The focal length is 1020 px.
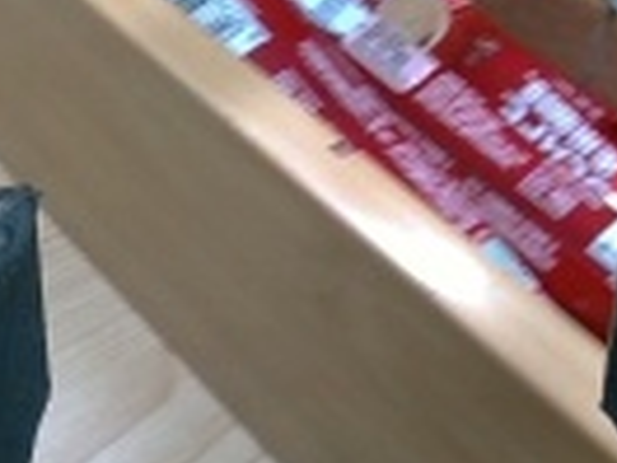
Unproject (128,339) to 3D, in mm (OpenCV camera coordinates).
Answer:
(-39, 24, 219)

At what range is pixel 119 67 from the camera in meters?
0.18

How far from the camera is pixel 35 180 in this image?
238mm

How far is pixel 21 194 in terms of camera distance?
10.6 cm

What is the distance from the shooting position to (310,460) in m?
0.19

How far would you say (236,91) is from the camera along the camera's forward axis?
0.17 m

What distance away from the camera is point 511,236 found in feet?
0.59

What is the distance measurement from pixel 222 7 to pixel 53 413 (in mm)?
88

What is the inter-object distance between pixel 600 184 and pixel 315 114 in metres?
0.05

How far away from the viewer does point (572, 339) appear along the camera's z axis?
0.446ft

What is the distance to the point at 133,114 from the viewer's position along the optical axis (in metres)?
0.18

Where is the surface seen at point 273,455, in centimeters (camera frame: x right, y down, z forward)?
(-0.7, 4.5, 20.0)

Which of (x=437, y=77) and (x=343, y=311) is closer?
(x=343, y=311)

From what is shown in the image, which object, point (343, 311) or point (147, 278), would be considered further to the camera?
point (147, 278)

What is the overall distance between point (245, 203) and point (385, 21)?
5.6 cm

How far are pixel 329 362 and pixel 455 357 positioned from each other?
0.03 metres

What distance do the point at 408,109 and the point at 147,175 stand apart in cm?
5.0

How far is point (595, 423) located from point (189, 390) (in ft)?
0.34

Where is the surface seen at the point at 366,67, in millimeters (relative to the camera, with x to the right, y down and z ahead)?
(11, -30, 192)

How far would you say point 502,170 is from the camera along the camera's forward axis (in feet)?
0.60
